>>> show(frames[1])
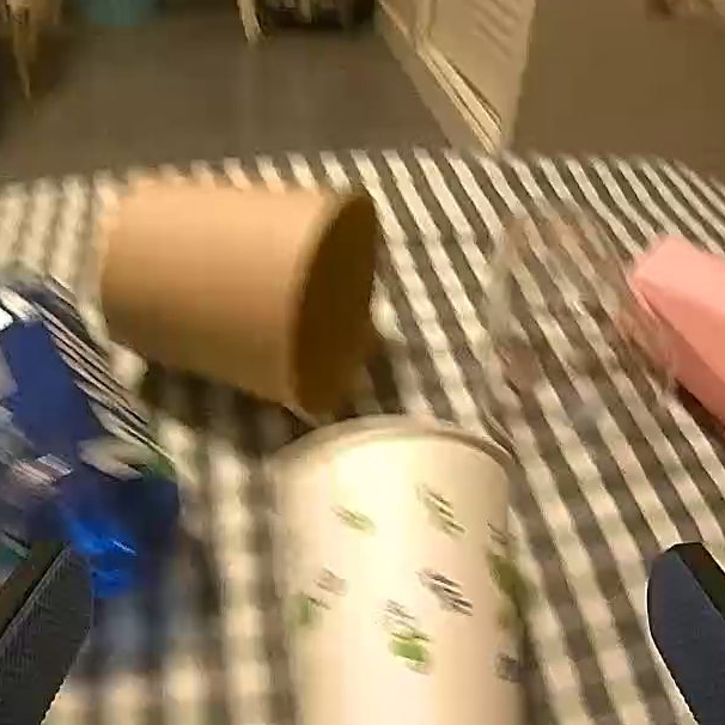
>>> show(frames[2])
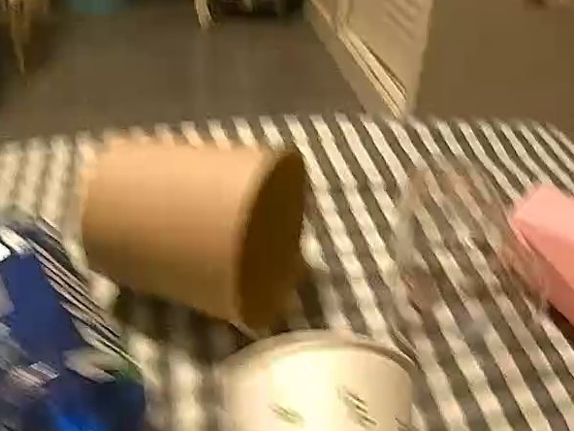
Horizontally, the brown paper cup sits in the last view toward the left.
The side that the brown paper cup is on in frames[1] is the left.
